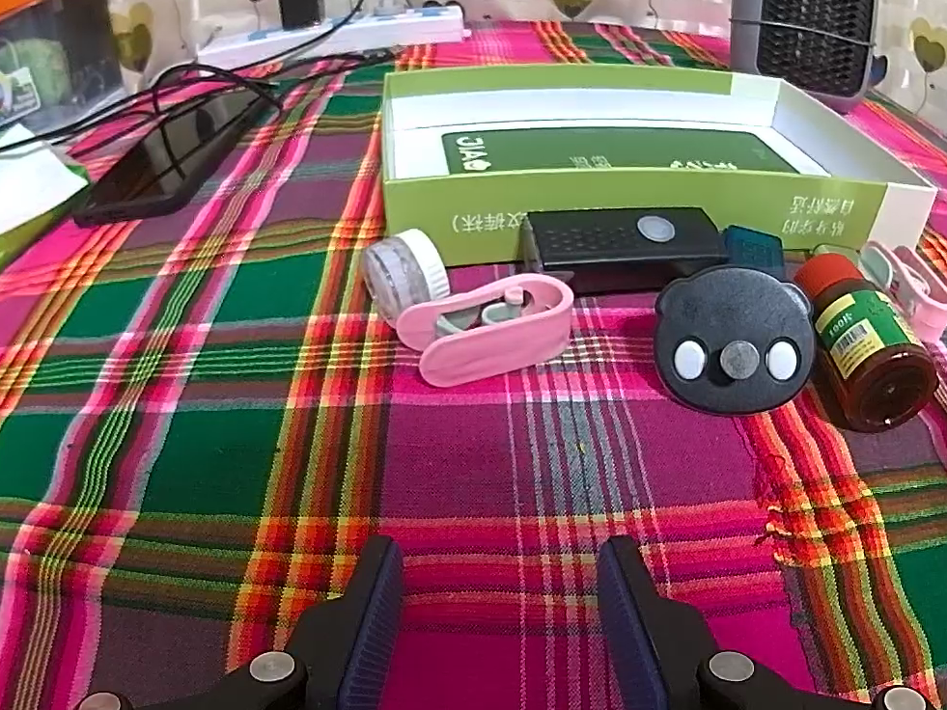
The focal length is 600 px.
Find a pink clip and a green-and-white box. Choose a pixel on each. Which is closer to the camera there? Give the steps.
Pink clip: pixel (496, 343), depth ≈ 16.0 cm
Green-and-white box: pixel (480, 148), depth ≈ 27.5 cm
Comparison: 16.0 < 27.5
Closer: pink clip
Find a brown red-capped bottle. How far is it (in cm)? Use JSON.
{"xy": [877, 369], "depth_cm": 13.7}
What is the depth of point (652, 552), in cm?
12.8
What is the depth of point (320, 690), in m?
0.07
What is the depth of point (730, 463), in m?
0.14
